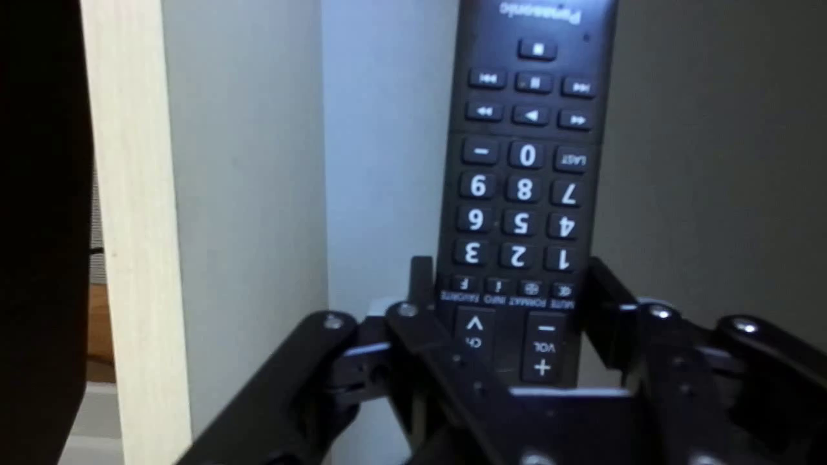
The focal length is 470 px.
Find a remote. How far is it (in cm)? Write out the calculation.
Pixel: (532, 60)
Endpoints: (444, 180), (595, 196)
Size in pixels = sqrt((595 - 444)^2 + (196 - 180)^2) = 152 px
Actual size: about 4.9 cm
Distance = focal length * actual size / size in pixels = 470 * 4.9 / 152 = 15.2 cm
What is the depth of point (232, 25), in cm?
19.9
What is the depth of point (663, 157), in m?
0.319
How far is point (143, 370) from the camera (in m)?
0.172
